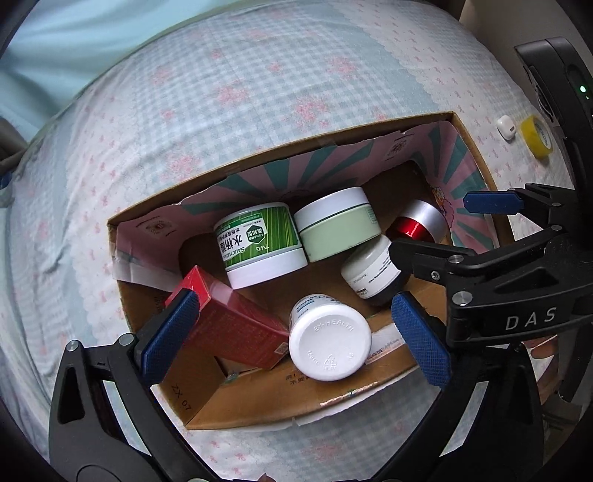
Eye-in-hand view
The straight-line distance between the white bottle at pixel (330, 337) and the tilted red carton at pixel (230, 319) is 6.6 centimeters.
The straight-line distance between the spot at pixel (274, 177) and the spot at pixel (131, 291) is 14.1 centimeters.
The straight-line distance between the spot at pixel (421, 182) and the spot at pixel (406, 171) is 2.3 centimeters.
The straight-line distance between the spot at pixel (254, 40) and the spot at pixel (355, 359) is 43.3 centimeters.
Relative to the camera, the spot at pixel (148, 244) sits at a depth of 16.9 centimeters.
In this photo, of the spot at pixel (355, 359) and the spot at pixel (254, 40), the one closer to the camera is the spot at pixel (355, 359).
